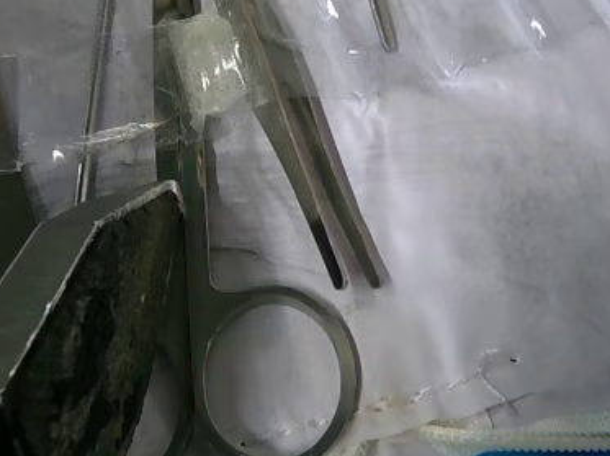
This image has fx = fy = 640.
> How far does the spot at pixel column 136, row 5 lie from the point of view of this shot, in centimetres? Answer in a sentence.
The depth of the spot at pixel column 136, row 5 is 12.8 centimetres.
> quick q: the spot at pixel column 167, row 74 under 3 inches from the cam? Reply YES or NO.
NO
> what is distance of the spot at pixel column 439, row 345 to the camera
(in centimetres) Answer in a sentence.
From the lens, the spot at pixel column 439, row 345 is about 9.0 centimetres away.
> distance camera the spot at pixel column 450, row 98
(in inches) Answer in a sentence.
From the viewpoint of this photo, the spot at pixel column 450, row 98 is 4.2 inches away.
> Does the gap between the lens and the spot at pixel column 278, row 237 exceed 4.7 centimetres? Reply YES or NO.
YES
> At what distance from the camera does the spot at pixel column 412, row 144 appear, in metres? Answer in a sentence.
From the viewpoint of this photo, the spot at pixel column 412, row 144 is 0.104 metres away.
